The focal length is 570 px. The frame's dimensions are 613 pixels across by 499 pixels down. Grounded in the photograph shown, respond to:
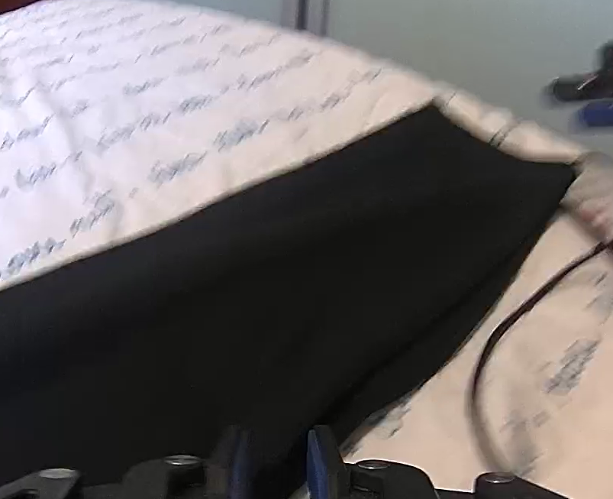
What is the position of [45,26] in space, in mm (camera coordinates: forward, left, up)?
(642, 329, 294)

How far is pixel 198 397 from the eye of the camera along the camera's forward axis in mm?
213

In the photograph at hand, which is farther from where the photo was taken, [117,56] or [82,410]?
[117,56]

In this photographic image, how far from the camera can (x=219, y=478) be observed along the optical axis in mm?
101

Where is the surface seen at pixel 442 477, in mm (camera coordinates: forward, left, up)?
(193, -50, -82)

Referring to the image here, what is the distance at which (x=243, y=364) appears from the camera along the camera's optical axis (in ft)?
0.749

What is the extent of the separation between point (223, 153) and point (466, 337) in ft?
0.685

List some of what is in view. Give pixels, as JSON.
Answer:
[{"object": "black cable", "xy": [495, 338]}]

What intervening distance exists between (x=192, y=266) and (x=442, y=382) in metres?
0.131

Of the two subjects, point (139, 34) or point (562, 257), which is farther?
point (139, 34)

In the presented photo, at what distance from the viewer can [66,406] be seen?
0.202m

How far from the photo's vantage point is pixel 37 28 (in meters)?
0.633

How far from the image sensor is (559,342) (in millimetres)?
252

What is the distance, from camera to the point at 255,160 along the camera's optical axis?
1.233 ft

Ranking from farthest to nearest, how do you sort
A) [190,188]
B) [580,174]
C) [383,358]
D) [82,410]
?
1. [580,174]
2. [190,188]
3. [383,358]
4. [82,410]

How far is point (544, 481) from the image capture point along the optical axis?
0.616ft

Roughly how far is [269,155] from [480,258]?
0.159 meters

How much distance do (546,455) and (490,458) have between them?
2.4 cm
